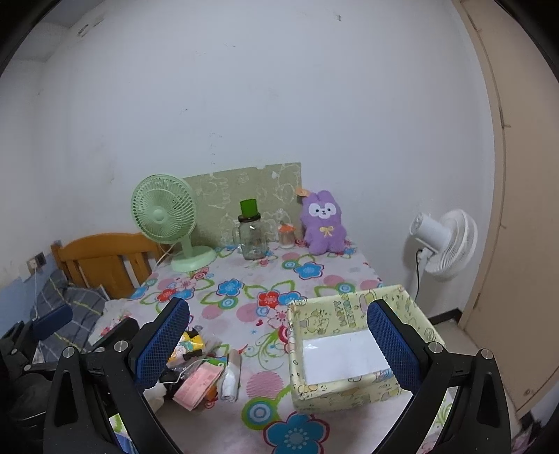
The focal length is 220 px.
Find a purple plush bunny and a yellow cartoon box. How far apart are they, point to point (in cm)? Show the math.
Purple plush bunny: at (321, 213), depth: about 66.9 cm
Yellow cartoon box: at (340, 314), depth: about 32.0 cm
Gap across the image: about 20.5 cm
Depth gap = 66.9 - 32.0 = 34.9 cm
Straight-line distance = sqrt(gap across the image^2 + depth gap^2) = sqrt(20.5^2 + 34.9^2) = 40.5 cm
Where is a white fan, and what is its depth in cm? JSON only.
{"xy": [449, 240], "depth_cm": 58.9}
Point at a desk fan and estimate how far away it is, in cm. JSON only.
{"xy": [164, 205], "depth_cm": 52.5}
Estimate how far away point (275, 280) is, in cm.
56.0
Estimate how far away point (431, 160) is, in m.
0.68
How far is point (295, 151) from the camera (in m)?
0.69
